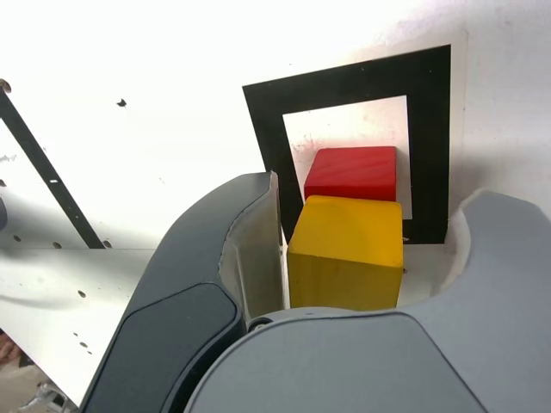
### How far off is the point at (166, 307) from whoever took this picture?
7.1 cm

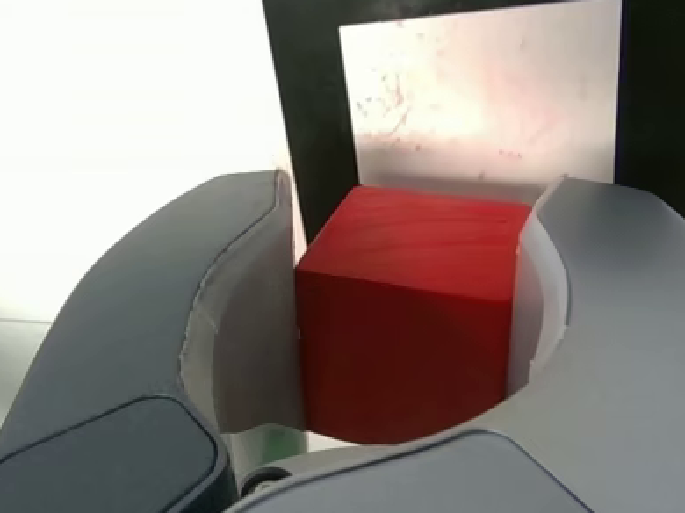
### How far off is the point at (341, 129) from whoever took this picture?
17.5 cm

